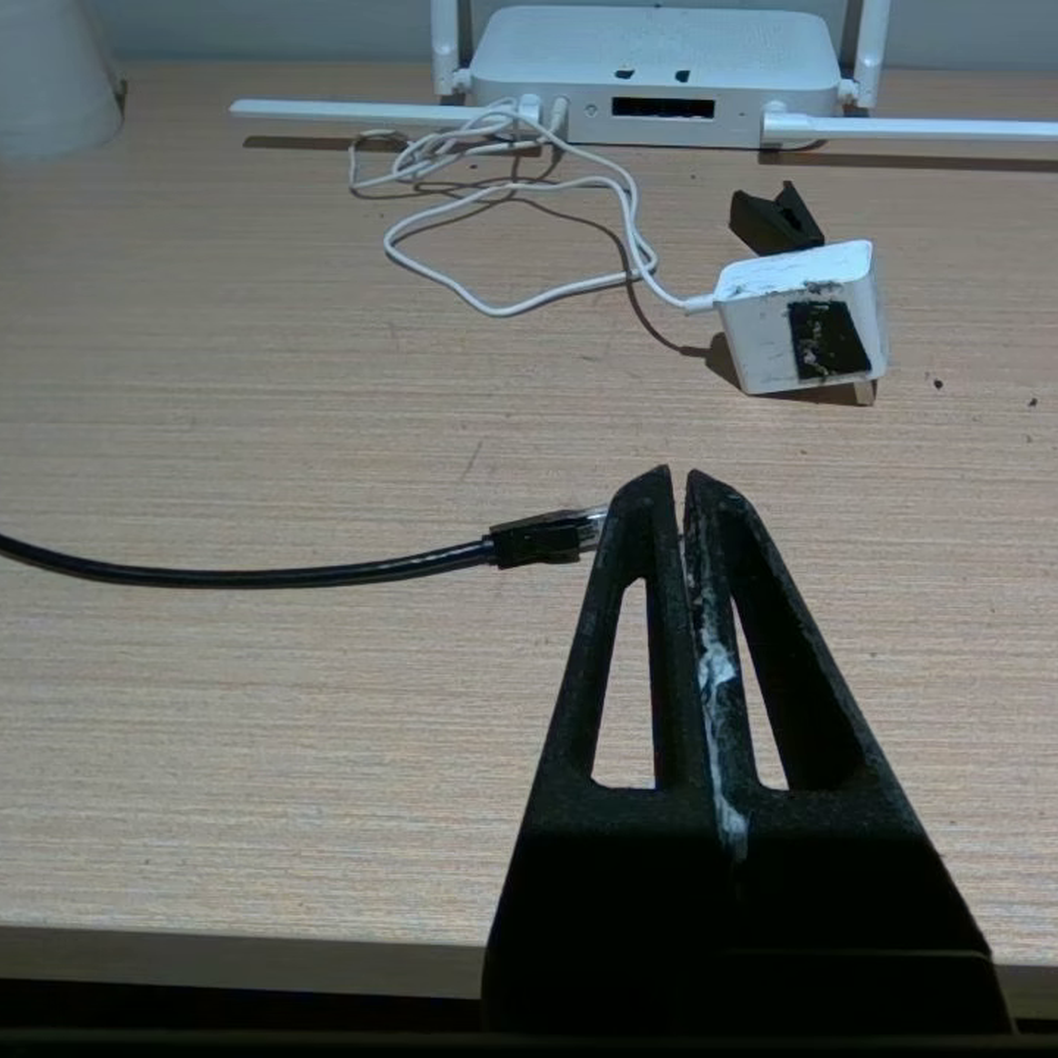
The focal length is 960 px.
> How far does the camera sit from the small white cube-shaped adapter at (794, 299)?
14.3 in or so.
